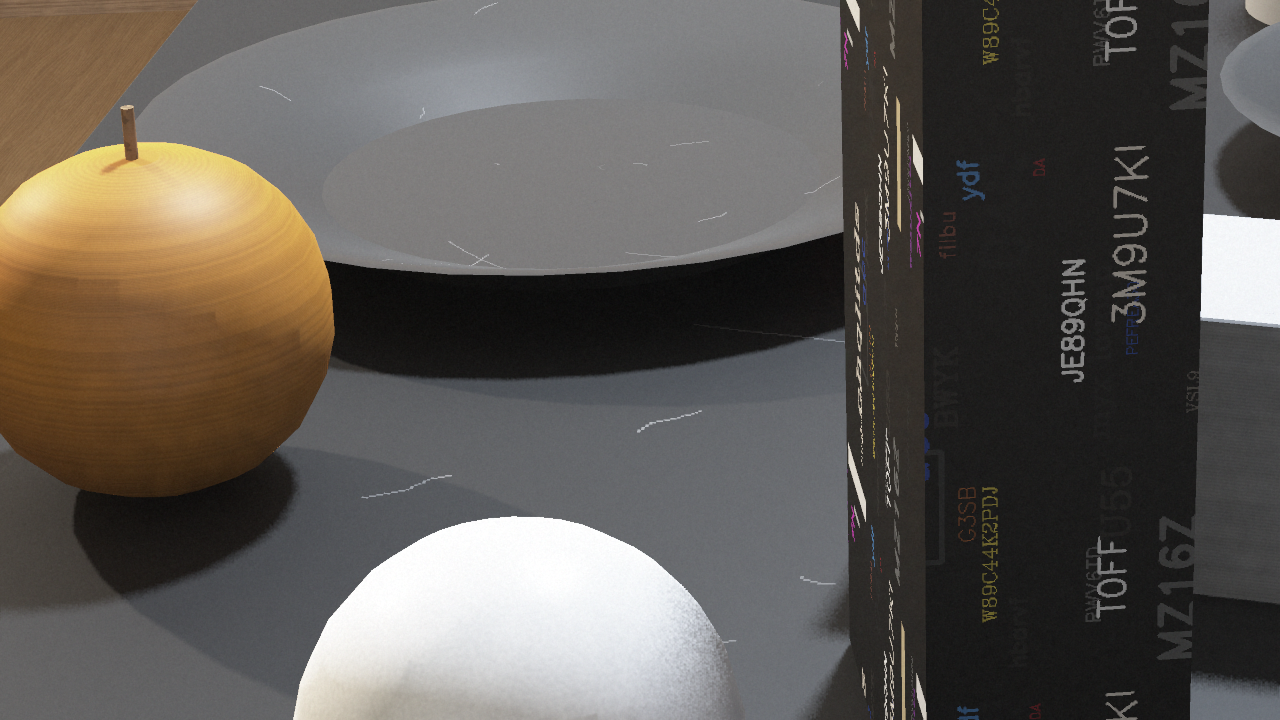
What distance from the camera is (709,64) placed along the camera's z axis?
0.885 meters

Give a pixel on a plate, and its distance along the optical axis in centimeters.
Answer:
(537, 135), 85.8 centimeters

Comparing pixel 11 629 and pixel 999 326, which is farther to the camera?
pixel 11 629

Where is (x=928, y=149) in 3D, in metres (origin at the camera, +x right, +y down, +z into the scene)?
(0.039, -0.029, 0.476)

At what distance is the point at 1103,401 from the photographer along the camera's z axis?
492mm

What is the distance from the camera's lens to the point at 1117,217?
48.1 cm

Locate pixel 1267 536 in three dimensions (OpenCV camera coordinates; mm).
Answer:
(110, 31, 616)

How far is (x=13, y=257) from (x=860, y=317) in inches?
6.88

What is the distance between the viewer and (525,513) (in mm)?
667

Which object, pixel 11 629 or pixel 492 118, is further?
pixel 492 118

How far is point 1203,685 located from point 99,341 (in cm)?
20.9

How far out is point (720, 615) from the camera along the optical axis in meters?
0.625

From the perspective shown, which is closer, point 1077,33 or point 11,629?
point 1077,33

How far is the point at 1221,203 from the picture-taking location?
2.650ft

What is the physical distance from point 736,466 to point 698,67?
223 millimetres

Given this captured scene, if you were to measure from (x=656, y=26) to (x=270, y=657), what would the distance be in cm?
32.4

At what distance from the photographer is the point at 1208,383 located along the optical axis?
0.608 metres

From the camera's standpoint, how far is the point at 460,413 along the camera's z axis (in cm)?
71.2
